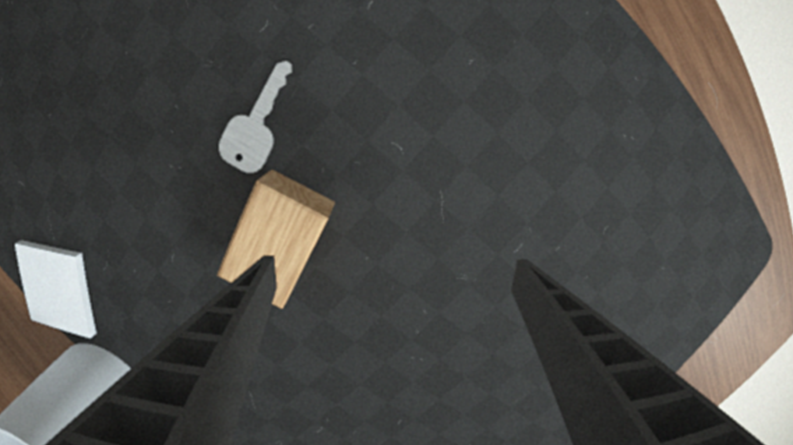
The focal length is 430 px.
Prompt: Does the block at pixel column 277, row 230 appear on the right-hand side relative to the gripper?
Response: No

Prompt: Which is in closer range of the fingertips, the tile at pixel column 56, row 288 or the key at pixel column 253, row 127?
Response: The key

Prompt: Please estimate the fingertips' distance from the surface at column 18, row 191. In m, please.
Response: ~0.247 m

Prompt: Estimate the camera's range to the block at pixel column 277, row 230. In m, please.
Response: ~0.181 m

